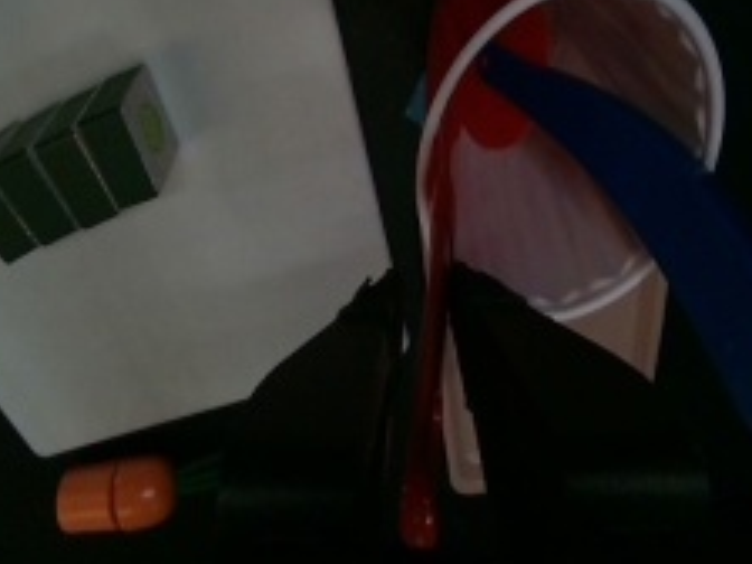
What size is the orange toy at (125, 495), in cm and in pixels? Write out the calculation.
True size: about 8.0 cm
Opposite edges: (58, 495), (172, 495)
Size in the image = 172 - 58 = 114 px
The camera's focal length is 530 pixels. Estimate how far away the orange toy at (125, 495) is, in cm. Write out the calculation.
Distance = focal length * true size / size in the image = 530 * 8.0 / 114 = 37.2 cm
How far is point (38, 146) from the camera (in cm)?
22.8
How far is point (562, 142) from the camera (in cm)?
20.5
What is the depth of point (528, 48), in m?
0.222
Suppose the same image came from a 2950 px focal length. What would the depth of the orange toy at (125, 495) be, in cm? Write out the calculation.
Distance = focal length * true size / size in the image = 2950 * 8.0 / 114 = 207.0 cm
